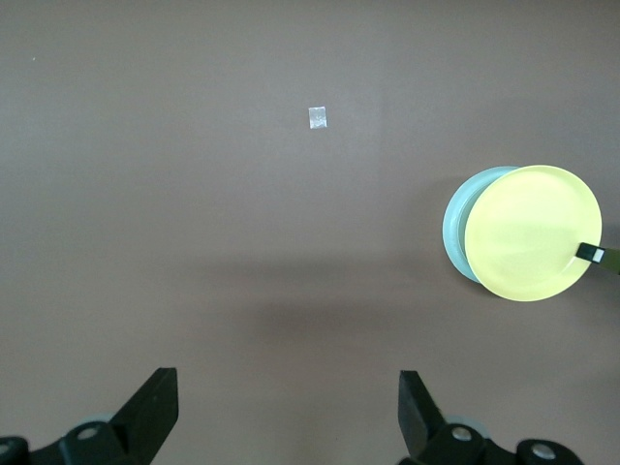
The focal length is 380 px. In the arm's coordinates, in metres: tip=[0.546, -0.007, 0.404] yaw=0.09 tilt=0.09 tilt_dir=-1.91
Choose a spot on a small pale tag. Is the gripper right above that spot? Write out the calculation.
Small pale tag: pixel (317, 116)
Going straight down, the gripper lands at: (316, 230)
Offset right in the image ≈ 0.003 m
Offset up in the image ≈ 0.166 m
Image right, in the arm's axes = (cos(yaw), sin(yaw)) = (cos(0.09), sin(0.09)) = (0.996, 0.090)
Image up, in the arm's axes = (-sin(yaw), cos(yaw)) = (-0.090, 0.996)
Move = offset right * image right + offset up * image up = 0.003 * (0.996, 0.090) + 0.166 * (-0.090, 0.996) = (-0.012, 0.166) m
Goal = tip + move = (0.546, -0.007) + (-0.012, 0.166) = (0.534, 0.159) m
Length of the move = sqrt((-0.012)^2 + 0.166^2) = 0.166 m
Lined up (within 0.02 m)? 0.166 >= 0.02, so no
